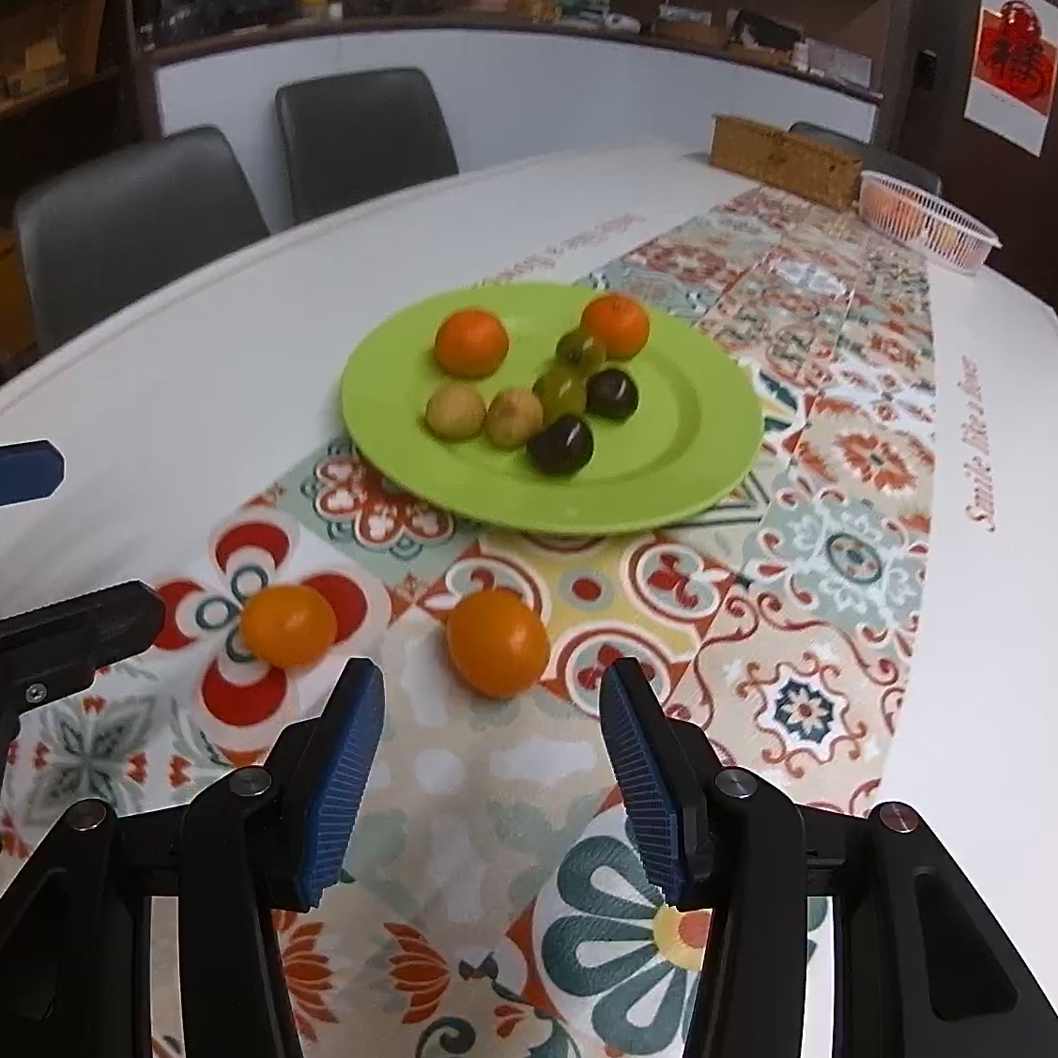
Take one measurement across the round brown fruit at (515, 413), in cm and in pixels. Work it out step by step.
Actual size ≈ 2.9 cm
Opposite edges: (489, 440), (534, 395)
Size in pixels = sqrt((534 - 489)^2 + (440 - 395)^2) = 64 px
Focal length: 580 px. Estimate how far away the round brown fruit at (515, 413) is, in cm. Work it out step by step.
Depth = focal length * actual size / size in pixels = 580 * 2.9 / 64 = 26.3 cm
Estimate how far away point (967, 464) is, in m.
0.291
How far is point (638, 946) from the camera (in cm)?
13.3
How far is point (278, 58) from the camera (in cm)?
75.3
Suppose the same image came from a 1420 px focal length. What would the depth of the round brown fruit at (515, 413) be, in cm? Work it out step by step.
Depth = focal length * actual size / size in pixels = 1420 * 2.9 / 64 = 64.3 cm
